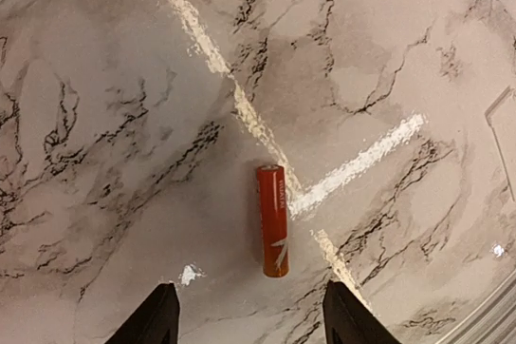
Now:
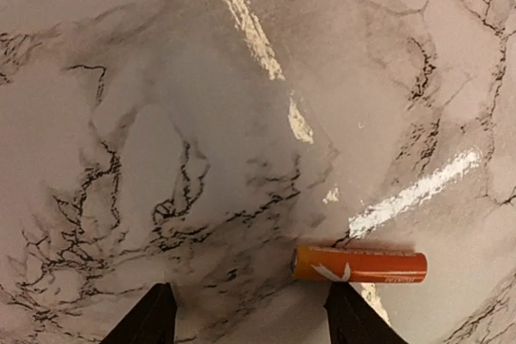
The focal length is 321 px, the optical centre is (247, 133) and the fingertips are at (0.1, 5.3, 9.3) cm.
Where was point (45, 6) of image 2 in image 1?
out of view
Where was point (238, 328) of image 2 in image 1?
[122, 243]
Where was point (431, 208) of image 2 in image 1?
[273, 117]
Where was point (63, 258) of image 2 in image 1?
out of view
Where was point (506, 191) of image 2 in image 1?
[358, 100]
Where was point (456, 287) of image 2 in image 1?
[325, 197]
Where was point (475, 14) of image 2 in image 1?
out of view
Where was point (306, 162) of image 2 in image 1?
[150, 85]
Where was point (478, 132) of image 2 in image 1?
[312, 46]
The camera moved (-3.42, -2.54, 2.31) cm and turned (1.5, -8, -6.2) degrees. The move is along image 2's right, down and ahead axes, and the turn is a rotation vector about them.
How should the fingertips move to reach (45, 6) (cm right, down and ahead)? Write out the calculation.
In image 1: out of view, so can't triangulate
Estimated depth ≈ 9.0 cm
Right of the camera ≈ -7.1 cm
Down from the camera ≈ -4.4 cm
Offset = (right, down, depth) - fingertips = (-7.1, -4.4, 9.0) - (0.1, 5.3, 9.3) = (-7.2, -9.7, -0.3) cm
Between the fingers? no
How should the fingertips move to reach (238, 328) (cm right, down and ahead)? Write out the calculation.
In image 1: (122, 243)
Lens distortion: too large to triangulate
Estimated depth ≈ 9.7 cm
Right of the camera ≈ -0.3 cm
Down from the camera ≈ 6.7 cm
Offset = (right, down, depth) - fingertips = (-0.3, 6.7, 9.7) - (0.1, 5.3, 9.3) = (-0.4, 1.4, 0.4) cm
Between the fingers? maybe
